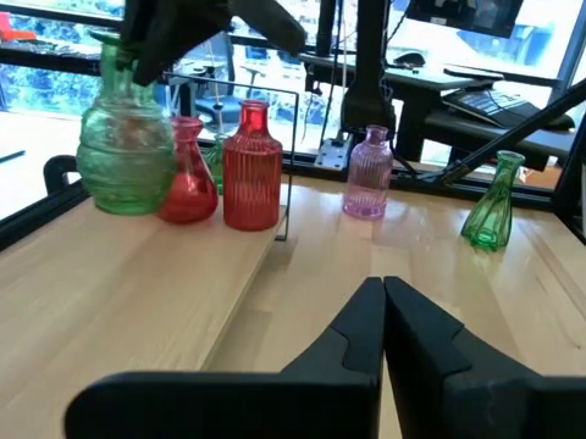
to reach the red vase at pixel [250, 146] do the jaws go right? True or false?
False.
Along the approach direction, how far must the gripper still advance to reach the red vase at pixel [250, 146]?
About 28.4 cm.
